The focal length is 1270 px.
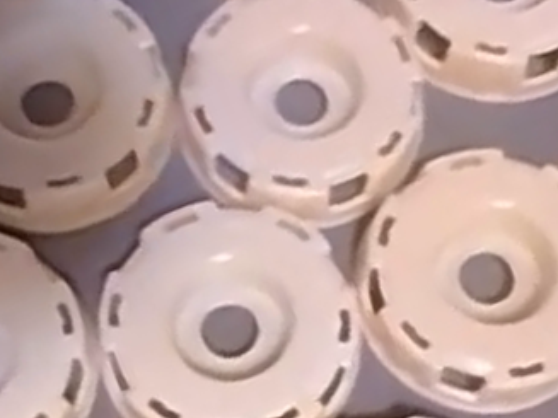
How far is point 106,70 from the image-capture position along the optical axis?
1.138ft

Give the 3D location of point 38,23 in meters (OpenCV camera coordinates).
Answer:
(-0.066, -0.051, 0.353)

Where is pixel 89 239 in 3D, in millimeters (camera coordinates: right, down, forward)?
(-51, 8, 340)

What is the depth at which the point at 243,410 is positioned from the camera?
0.311 m

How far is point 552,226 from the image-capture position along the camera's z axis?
0.335 metres

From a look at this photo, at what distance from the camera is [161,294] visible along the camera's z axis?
322mm

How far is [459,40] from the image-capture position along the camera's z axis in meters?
0.356

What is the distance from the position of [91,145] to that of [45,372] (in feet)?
0.206

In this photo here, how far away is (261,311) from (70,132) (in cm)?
7.2

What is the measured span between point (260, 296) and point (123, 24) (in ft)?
0.276

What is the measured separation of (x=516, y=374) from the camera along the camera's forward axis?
318mm

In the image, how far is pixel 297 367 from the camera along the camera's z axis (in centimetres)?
31.6

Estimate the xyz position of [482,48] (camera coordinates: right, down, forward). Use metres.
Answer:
(0.056, -0.044, 0.355)

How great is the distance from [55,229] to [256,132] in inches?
2.35

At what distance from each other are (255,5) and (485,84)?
0.068 meters

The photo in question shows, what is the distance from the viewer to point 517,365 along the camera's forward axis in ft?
1.046

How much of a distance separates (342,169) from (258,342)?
0.051 metres

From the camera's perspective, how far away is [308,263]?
327mm
